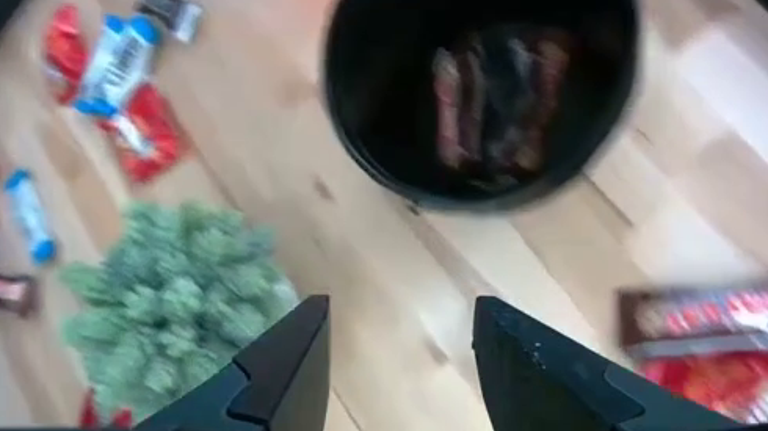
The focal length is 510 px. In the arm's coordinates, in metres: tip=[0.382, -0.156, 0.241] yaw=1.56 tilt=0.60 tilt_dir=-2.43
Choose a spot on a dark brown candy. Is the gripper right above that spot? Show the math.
Dark brown candy: pixel (762, 317)
Spot straight below the gripper: (537, 294)
Offset right in the image ≈ 0.114 m
Offset up in the image ≈ -0.010 m
Image right, in the arm's axes = (cos(yaw), sin(yaw)) = (cos(1.56), sin(1.56)) = (0.011, 1.000)
Image up, in the arm's axes = (-sin(yaw), cos(yaw)) = (-1.000, 0.011)
Move = offset right × image right + offset up × image up = 0.114 × (0.011, 1.000) + (-0.010) × (-1.000, 0.011) = (0.011, 0.114) m
New position = tip + move = (0.382, -0.156) + (0.011, 0.114) = (0.393, -0.042) m
Length of the move = √(0.011² + 0.114²) = 0.115 m
Lined up (within 0.02 m)? 0.115 ≥ 0.02, so no
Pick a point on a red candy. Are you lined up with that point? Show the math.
Red candy: pixel (141, 129)
Spot straight below the gripper: (537, 294)
Offset right in the image ≈ -0.315 m
Offset up in the image ≈ 0.137 m
Image right, in the arm's axes = (cos(yaw), sin(yaw)) = (cos(1.56), sin(1.56)) = (0.011, 1.000)
Image up, in the arm's axes = (-sin(yaw), cos(yaw)) = (-1.000, 0.011)
Move = offset right × image right + offset up × image up = -0.315 × (0.011, 1.000) + 0.137 × (-1.000, 0.011) = (-0.140, -0.313) m
New position = tip + move = (0.382, -0.156) + (-0.140, -0.313) = (0.242, -0.469) m
Length of the move = √((-0.140)² + (-0.313)²) = 0.343 m
Lined up (within 0.02 m)? 0.343 ≥ 0.02, so no
